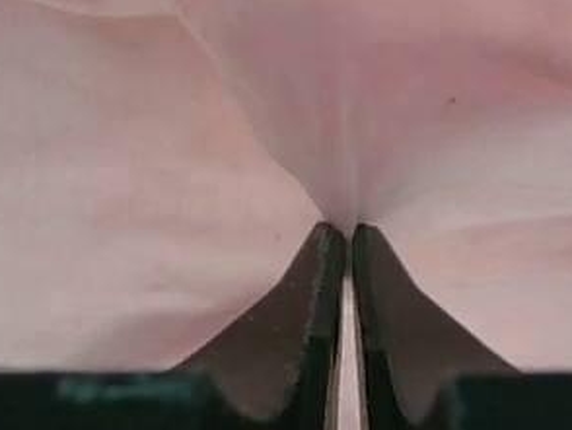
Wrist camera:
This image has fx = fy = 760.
<question>Tell me which of the point at (162, 353) and the point at (135, 104) sits nearer to the lens. Answer in JSON.</question>
<answer>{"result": "point at (135, 104)"}</answer>
<question>Taking 30 centimeters as the threshold, is the point at (473, 325) beyond it from the camera? Answer in JSON.</question>
<answer>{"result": false}</answer>
<question>farther from camera: the point at (442, 343) than the point at (234, 74)? Answer in JSON.</question>
<answer>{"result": false}</answer>
<question>What's the camera depth reading for the point at (450, 162), in cm? Answer in JSON.</question>
<answer>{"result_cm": 19.0}</answer>
<question>What's the depth to the point at (547, 47), in cm? Answer in JSON.</question>
<answer>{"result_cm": 19.2}</answer>
<question>Length of the straight line joining the point at (473, 325) and the point at (450, 162), in cm? Answer in JSON.</question>
<answer>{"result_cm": 6.7}</answer>
